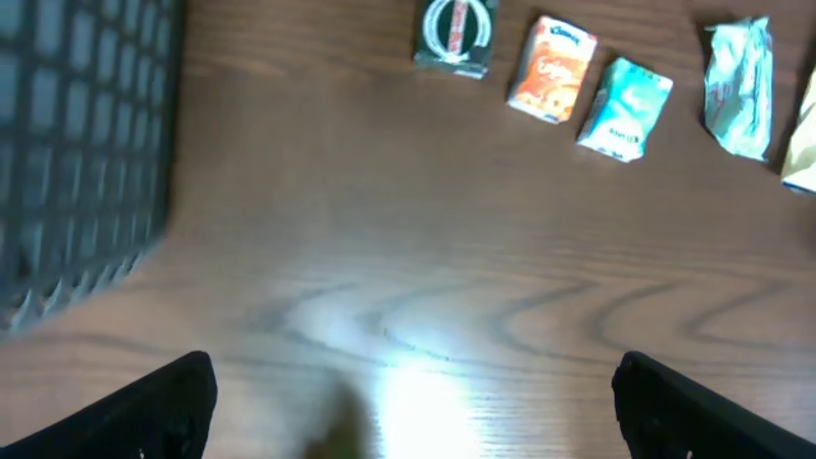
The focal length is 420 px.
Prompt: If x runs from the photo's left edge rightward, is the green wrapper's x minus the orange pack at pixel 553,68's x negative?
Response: no

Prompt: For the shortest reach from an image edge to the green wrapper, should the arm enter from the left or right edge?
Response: right

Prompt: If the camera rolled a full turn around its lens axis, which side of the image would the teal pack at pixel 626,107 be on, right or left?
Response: right

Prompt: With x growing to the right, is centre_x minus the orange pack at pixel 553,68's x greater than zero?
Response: no

